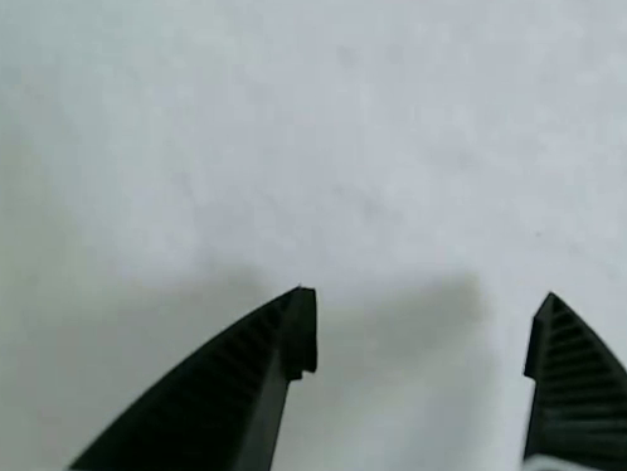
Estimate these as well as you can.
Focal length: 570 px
From the look of it, the surface at (500, 226) is 14 cm from the camera.
The segment joining the surface at (261, 375) and the surface at (545, 24) has a length of 11 cm.
Looking at the surface at (432, 461) and the surface at (261, 375), the one further back is the surface at (432, 461).
The camera sees the surface at (61, 263) at a depth of 15 cm.
The distance of the surface at (116, 393) from the surface at (432, 461) is about 8 cm.
Measured point to point, the surface at (61, 263) and the surface at (433, 391) are 10 cm apart.
In this image, the depth of the surface at (116, 393) is roughly 14 cm.
